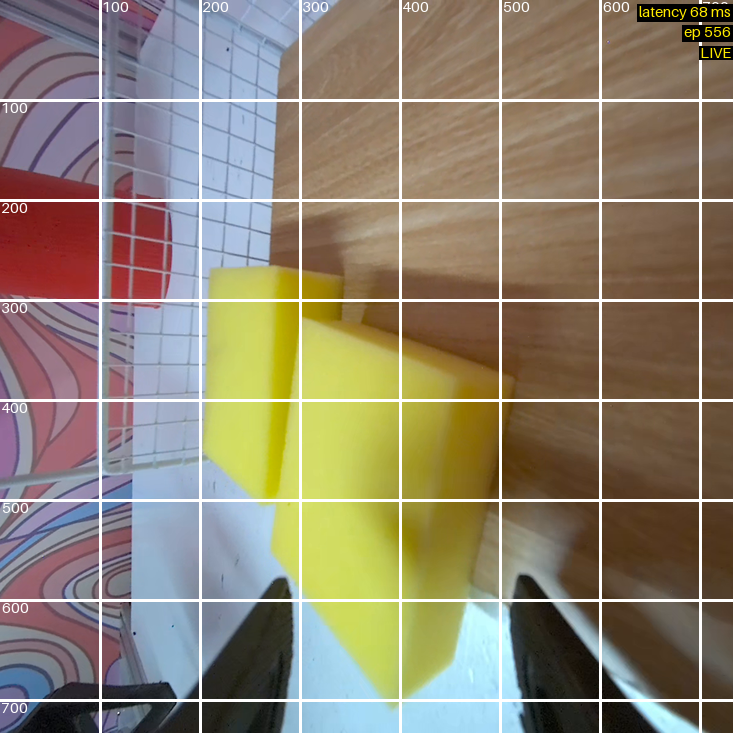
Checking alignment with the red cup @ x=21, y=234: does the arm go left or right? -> left
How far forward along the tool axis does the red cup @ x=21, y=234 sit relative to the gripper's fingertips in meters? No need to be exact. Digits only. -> 0.27
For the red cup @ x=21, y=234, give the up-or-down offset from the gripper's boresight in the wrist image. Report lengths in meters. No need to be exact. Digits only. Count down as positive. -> -0.03
